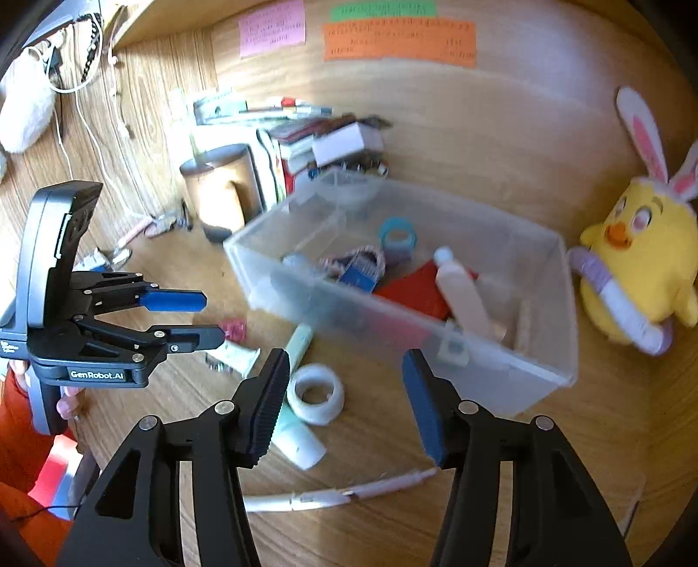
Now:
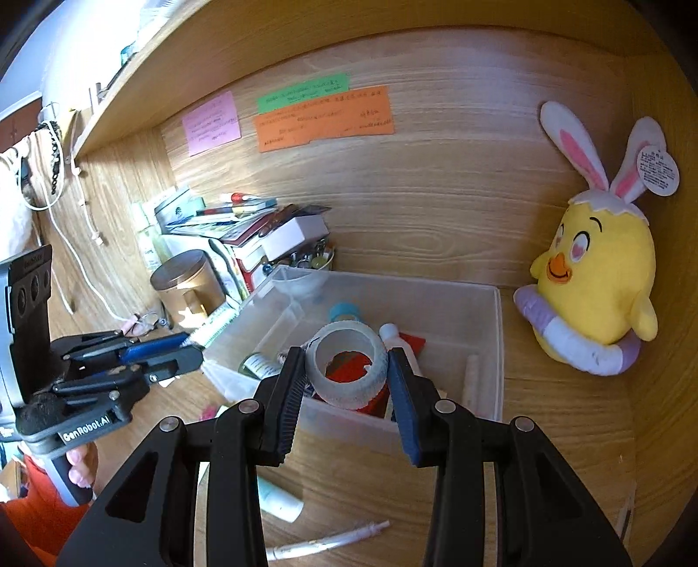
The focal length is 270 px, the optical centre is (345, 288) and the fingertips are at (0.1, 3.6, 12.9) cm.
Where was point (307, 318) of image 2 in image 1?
[351, 232]
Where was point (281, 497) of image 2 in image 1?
[299, 435]
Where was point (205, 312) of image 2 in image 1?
[238, 201]
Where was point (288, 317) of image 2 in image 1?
[331, 225]
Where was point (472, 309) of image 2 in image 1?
[532, 253]
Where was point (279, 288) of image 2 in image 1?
[323, 196]
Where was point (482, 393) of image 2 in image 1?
[536, 340]
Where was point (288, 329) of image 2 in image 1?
[328, 239]
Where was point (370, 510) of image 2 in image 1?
[411, 453]
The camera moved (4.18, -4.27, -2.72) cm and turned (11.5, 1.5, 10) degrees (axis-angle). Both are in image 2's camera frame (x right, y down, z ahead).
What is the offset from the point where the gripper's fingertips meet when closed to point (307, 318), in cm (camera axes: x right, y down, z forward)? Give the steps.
Match in image 1: (351, 232)
Lens distortion: small
With the camera's turn undone = (351, 232) rotated by (-11.5, -1.5, -10) degrees = (339, 287)
Shift in x = 339 - 307 = 32 px
Pixels from centre = 339 - 345 = -6 px
Depth = (focal length * move right - pixels from centre * move ahead) / shift = (270 * 4.18 - (-6) * (-2.72)) / 32 = (1128.6 - 16.32) / 32 = 1112.28 / 32 = 34.8 cm
Right of the camera = (x - centre x) * depth / focal length = (307 - 345) * 34.8 / 270 = -4.9 cm
Down from the camera = (y - centre y) * depth / focal length = (318 - 288) * 34.8 / 270 = 3.9 cm
Offset = (right, down, depth) - fingertips = (-4.9, 3.9, 34.8) - (0.1, 3.6, 12.9) = (-5.0, 0.3, 21.9) cm
Between the fingers? no
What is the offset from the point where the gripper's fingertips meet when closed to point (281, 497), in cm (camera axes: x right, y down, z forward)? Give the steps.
Match in image 1: (299, 435)
Lens distortion: too large to triangulate
Depth by eye ≈ 16.2 cm
Right of the camera ≈ -5.1 cm
Down from the camera ≈ 16.7 cm
Offset = (right, down, depth) - fingertips = (-5.1, 16.7, 16.2) - (0.1, 3.6, 12.9) = (-5.2, 13.1, 3.3) cm
Between the fingers? no
